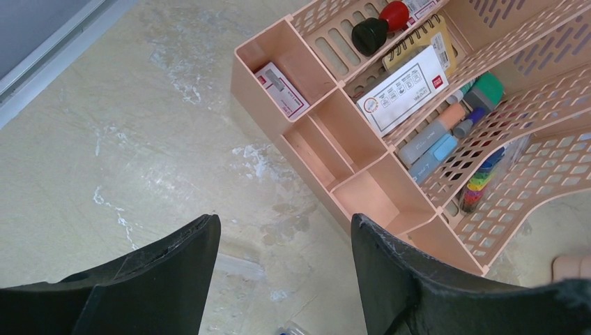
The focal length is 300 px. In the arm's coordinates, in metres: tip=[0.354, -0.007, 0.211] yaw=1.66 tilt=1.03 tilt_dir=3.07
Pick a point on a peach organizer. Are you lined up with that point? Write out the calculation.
Peach organizer: at (327, 150)
Where the gripper would land if it went straight down: (246, 223)
Error right in the image ≈ 0.078 m
Error up in the image ≈ 0.077 m
Image right, in the arm's axes = (cos(yaw), sin(yaw)) = (cos(1.66), sin(1.66)) = (-0.089, 0.996)
Image up, in the arm's axes = (-sin(yaw), cos(yaw)) = (-0.996, -0.089)
Move = error right · image right + error up · image up = 0.078 · (-0.089, 0.996) + 0.077 · (-0.996, -0.089) = (-0.084, 0.071) m
Goal = tip + move = (0.354, -0.007) + (-0.084, 0.071) = (0.270, 0.064) m
Length of the move = √((-0.084)² + 0.071²) = 0.110 m
Lined up (within 0.02 m)? 0.110 ≥ 0.02, so no
